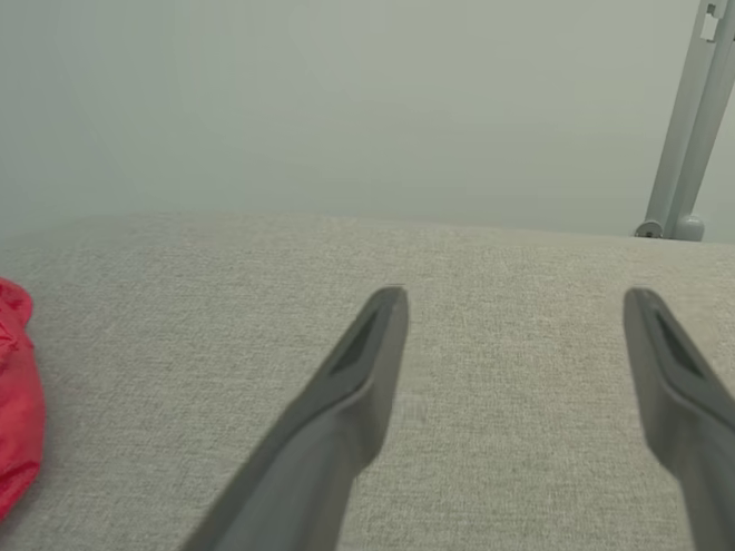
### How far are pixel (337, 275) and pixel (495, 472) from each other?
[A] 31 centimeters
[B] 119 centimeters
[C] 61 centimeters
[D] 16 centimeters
D

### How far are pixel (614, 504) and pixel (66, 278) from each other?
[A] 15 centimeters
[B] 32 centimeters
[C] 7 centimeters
B

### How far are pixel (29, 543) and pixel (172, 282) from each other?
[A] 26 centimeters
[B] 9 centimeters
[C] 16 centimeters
C

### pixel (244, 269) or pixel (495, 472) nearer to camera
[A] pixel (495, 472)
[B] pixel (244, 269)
A

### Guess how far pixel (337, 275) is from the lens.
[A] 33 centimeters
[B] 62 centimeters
A

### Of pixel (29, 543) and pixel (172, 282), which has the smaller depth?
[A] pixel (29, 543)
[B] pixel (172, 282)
A

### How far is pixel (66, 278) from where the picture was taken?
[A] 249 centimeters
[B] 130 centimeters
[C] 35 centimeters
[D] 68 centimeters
C

